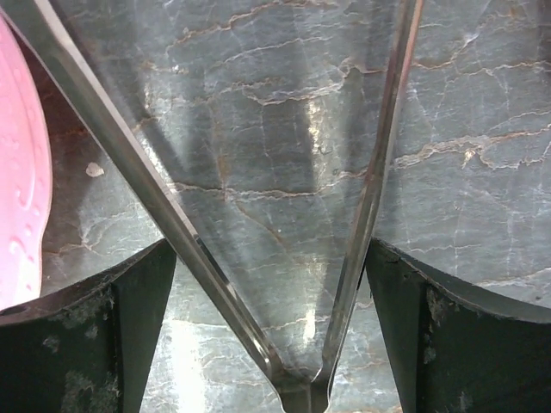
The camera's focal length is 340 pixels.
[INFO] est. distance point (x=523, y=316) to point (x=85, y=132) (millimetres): 153
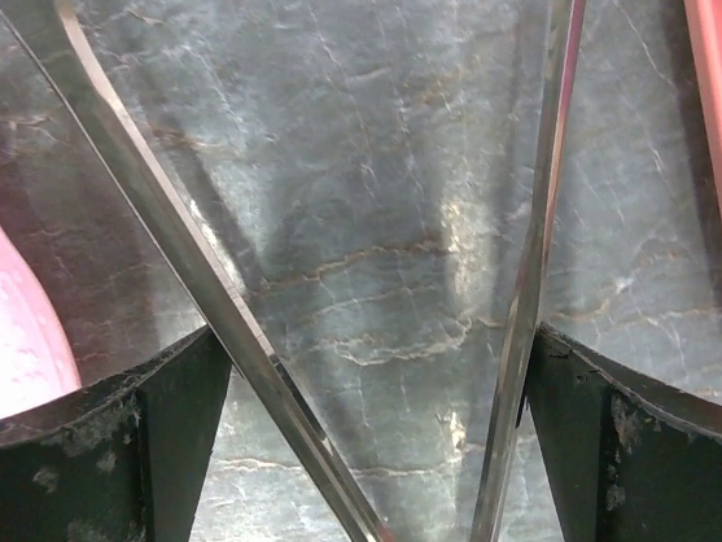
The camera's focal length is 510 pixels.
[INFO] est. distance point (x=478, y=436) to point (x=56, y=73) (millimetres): 162
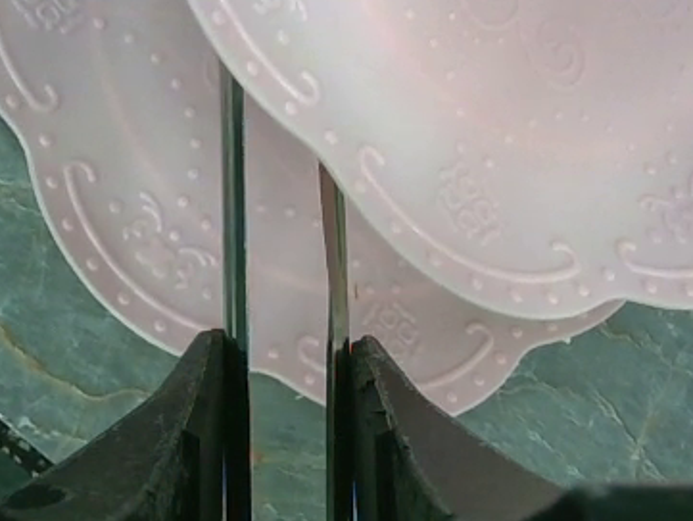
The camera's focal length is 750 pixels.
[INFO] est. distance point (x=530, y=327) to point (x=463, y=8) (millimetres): 137
